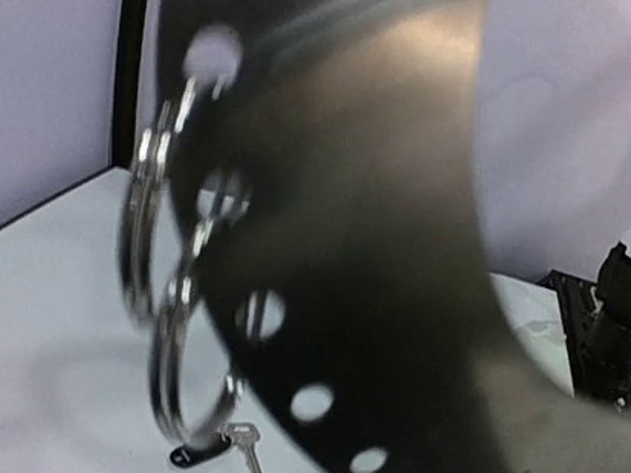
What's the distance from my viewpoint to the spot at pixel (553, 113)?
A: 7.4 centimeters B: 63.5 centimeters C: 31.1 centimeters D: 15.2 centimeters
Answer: B
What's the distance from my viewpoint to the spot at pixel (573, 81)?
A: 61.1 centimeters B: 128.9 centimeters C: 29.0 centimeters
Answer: A
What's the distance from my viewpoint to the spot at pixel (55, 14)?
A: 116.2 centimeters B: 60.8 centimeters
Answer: B
